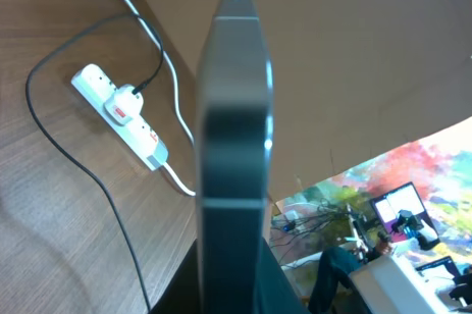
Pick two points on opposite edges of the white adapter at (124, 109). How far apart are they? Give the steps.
Physical span ≈ 20.0 cm
Edge pixels: (86, 67), (167, 156)
Span in the image = √((167 - 86)² + (156 - 67)²) = 120 px
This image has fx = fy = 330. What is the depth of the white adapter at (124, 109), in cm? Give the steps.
Depth = focal length · physical span / span in the image = 330 · 20.0 / 120 = 55.0 cm
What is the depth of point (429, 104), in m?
0.869
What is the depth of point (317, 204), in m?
2.493
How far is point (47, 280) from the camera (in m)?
0.343
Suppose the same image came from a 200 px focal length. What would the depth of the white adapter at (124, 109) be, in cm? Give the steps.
Depth = focal length · physical span / span in the image = 200 · 20.0 / 120 = 33.3 cm
